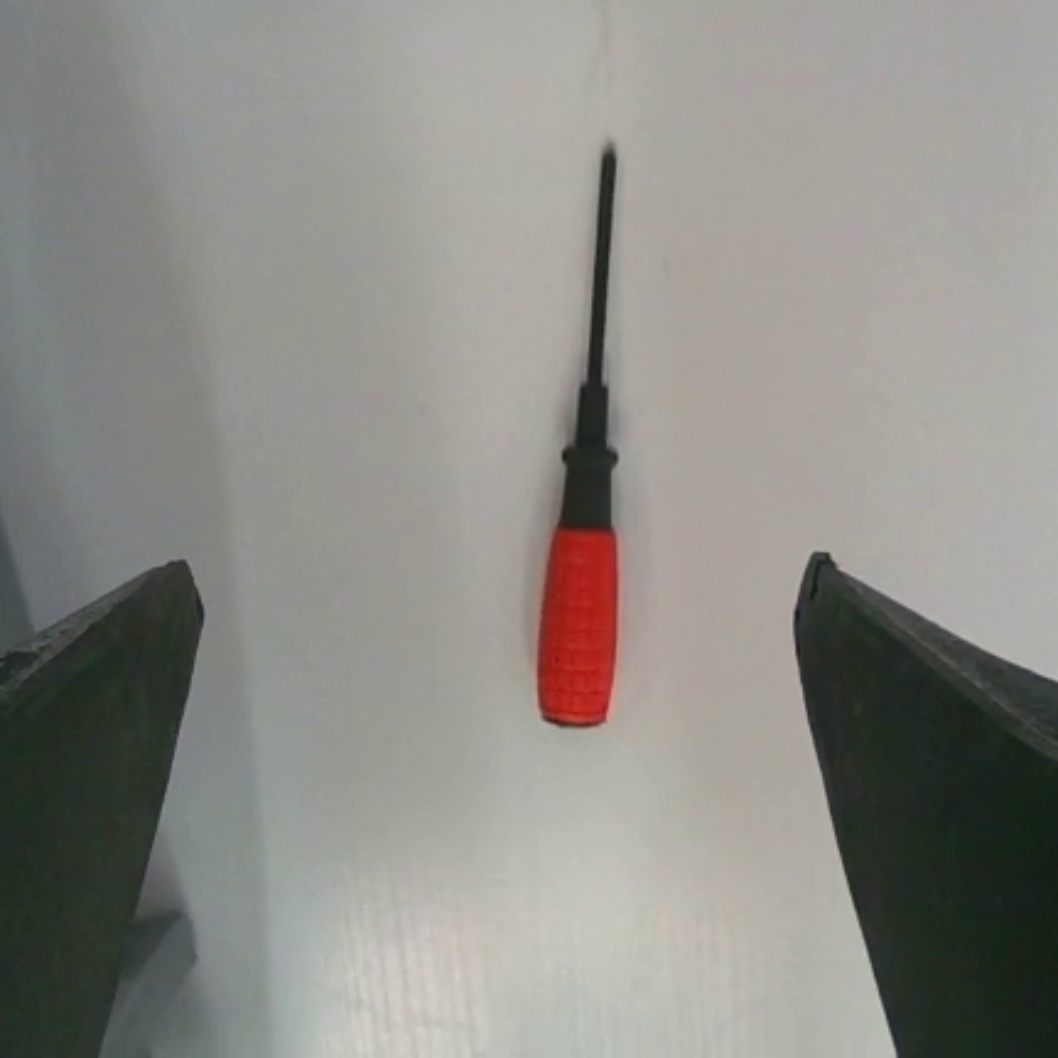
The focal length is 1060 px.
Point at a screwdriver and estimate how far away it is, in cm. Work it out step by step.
Location: (578, 610)
Opposite edges: (571, 726), (610, 145)
Apparent span = √((610 - 571)² + (726 - 145)²) = 582 px
Real span ≈ 16.7 cm
Distance = focal length · real span / apparent span = 1060 · 16.7 / 582 = 30.4 cm
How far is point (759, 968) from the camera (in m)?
0.325
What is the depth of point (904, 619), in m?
0.118
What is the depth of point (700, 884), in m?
0.324
